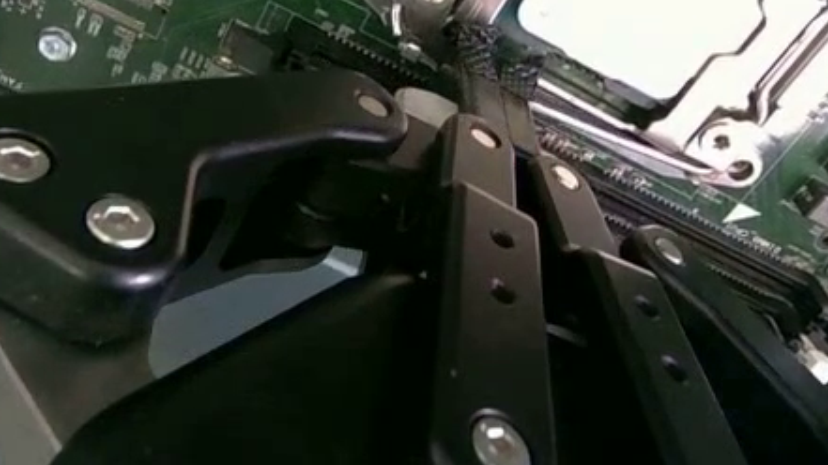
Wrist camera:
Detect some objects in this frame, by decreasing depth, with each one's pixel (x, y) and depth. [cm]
silver screw: [57, 45], 15.8 cm
silver screw: [117, 222], 7.2 cm

